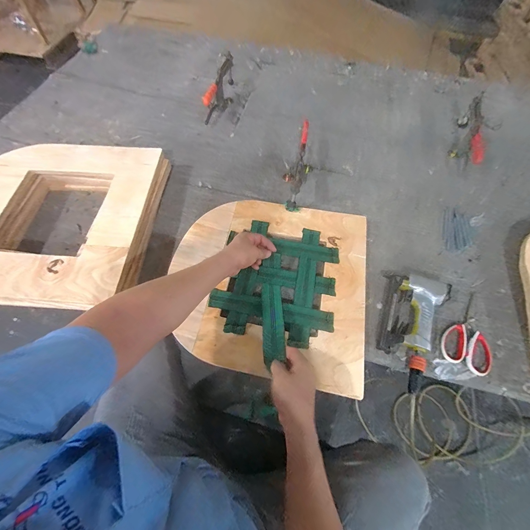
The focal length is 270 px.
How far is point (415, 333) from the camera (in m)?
0.555
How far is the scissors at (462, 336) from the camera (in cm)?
58.9
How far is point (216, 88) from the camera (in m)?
0.894
